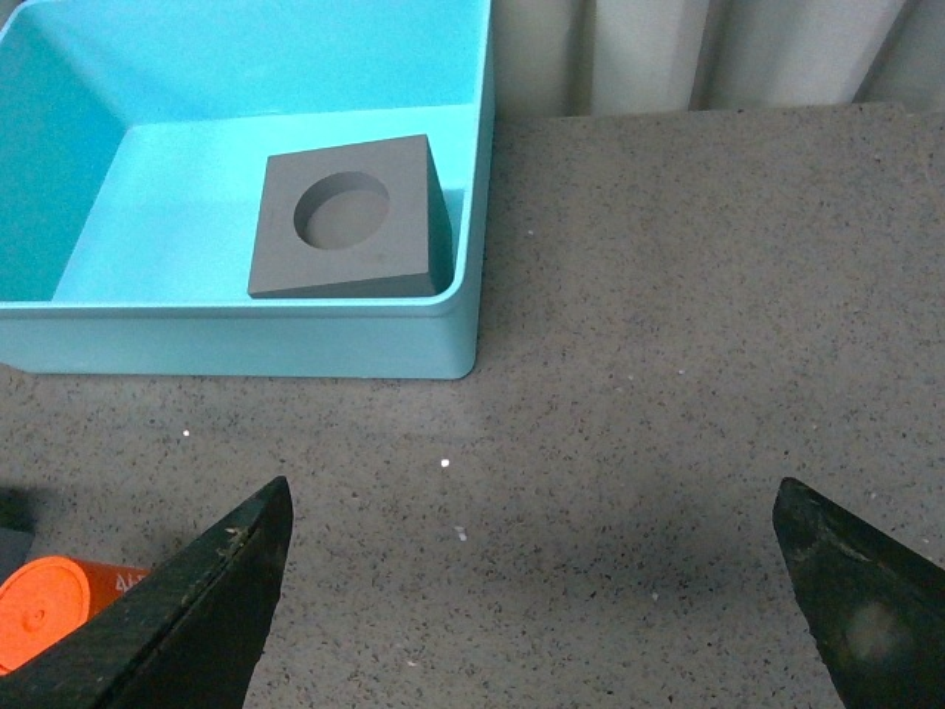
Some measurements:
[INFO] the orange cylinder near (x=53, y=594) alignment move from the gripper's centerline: 17.6 centimetres to the left, 12.8 centimetres down.
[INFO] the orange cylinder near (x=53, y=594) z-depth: 23.3 centimetres.
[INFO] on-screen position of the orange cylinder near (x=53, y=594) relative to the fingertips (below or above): Below.
